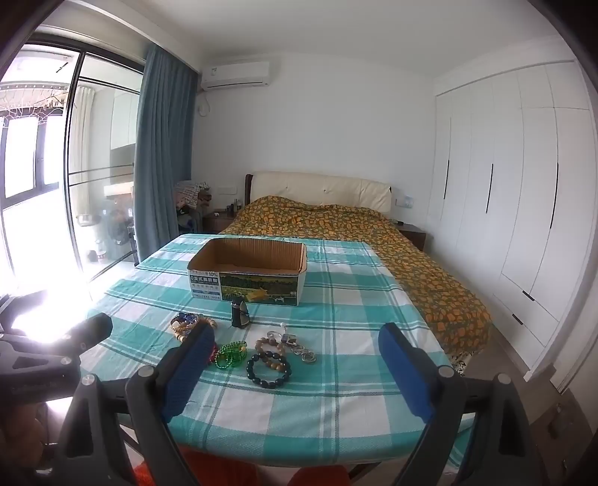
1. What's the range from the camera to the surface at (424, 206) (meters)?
2.707 m
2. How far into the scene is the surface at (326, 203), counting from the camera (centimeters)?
255.9 cm
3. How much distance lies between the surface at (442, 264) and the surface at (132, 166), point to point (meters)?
3.733 m
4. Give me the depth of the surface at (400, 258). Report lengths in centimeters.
159.5 cm
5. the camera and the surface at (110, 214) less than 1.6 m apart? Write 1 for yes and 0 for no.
0
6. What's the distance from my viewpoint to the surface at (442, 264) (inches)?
91.9 in
